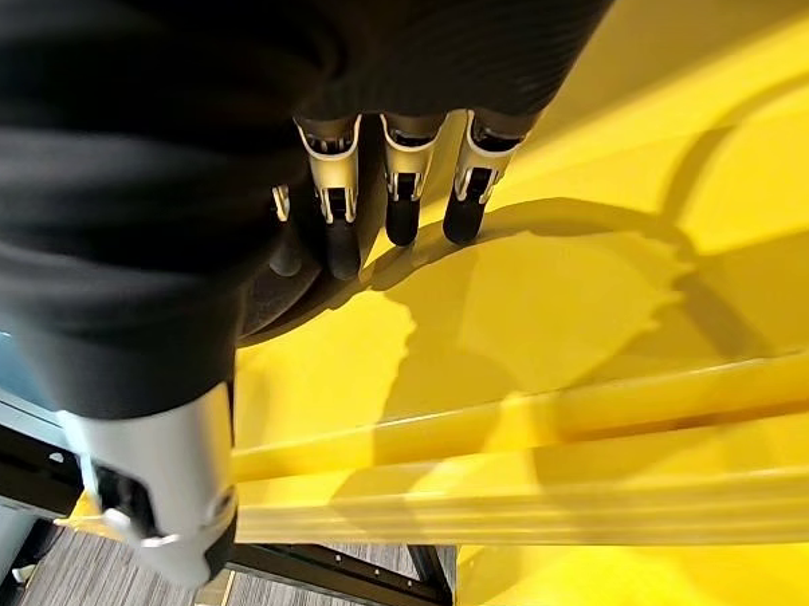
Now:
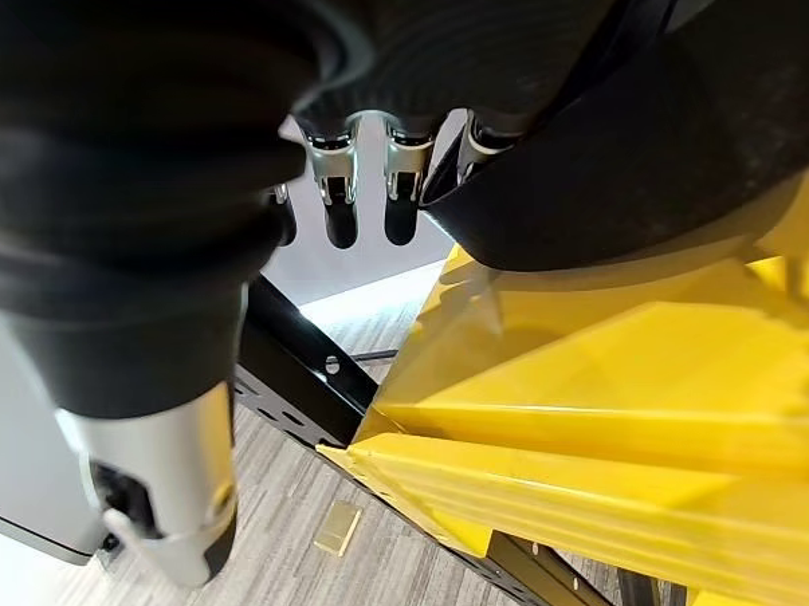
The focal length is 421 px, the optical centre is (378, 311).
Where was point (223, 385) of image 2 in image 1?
on the gripper
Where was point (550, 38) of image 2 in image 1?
on the gripper
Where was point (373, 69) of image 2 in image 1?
on the gripper
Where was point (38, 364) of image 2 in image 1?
on the gripper
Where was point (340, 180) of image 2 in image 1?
on the gripper
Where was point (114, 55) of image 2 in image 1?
on the gripper
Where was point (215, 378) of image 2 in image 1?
on the gripper
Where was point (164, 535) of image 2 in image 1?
on the gripper
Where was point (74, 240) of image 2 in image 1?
on the gripper
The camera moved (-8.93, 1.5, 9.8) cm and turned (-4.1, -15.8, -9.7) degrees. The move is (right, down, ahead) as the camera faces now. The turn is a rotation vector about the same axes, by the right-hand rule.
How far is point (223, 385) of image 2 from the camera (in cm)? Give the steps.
Same point in image 1: it moves with the camera, so can't triangulate
Estimated depth ≈ 7.6 cm
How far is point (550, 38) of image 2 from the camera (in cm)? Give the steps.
Same point in image 1: it moves with the camera, so can't triangulate
Estimated depth ≈ 6.7 cm
